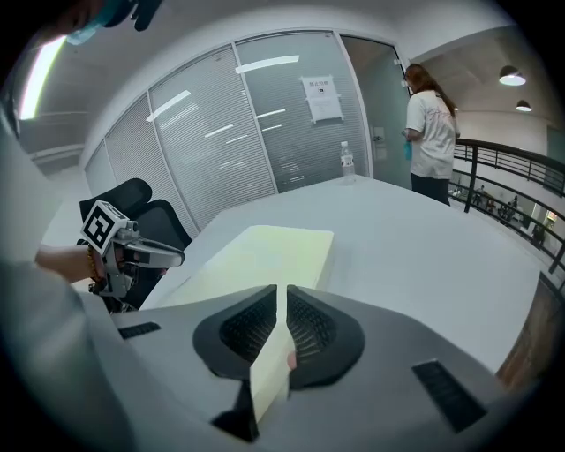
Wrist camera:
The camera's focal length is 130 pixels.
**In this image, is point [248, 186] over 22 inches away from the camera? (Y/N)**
Y

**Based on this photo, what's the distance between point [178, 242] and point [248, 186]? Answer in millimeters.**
920 millimeters

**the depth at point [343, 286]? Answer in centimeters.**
21.0 centimeters

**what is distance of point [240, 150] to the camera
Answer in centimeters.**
119.2 centimeters

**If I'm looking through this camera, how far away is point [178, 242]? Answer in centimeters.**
58.6 centimeters

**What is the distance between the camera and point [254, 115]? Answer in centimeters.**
105.2 centimeters

